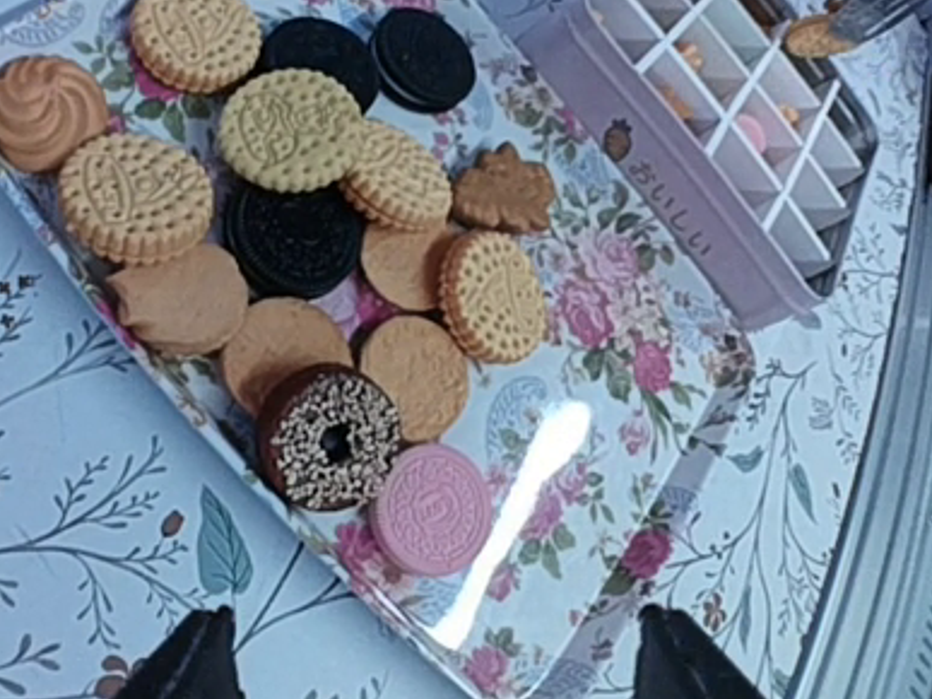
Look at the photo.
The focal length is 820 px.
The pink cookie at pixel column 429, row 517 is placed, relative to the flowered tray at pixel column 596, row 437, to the left in this shot.
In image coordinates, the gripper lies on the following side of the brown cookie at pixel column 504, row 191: left.
